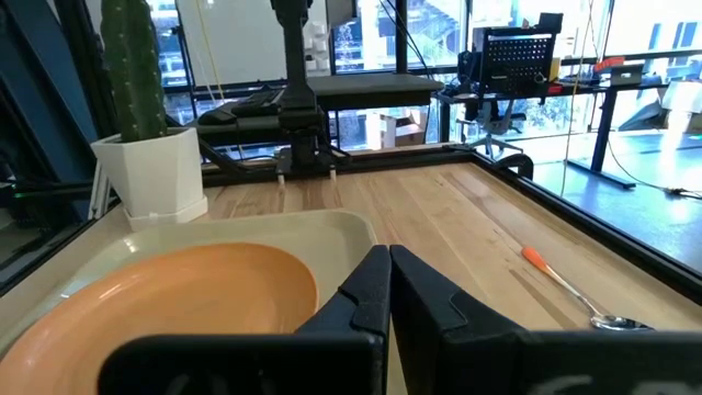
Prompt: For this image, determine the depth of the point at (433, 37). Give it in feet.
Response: Estimated at 12.0 ft.

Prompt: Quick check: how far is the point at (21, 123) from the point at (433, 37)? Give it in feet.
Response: Around 11.4 ft, point to point.

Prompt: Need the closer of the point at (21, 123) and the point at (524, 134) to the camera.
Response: It looks like the point at (21, 123) is nearer.

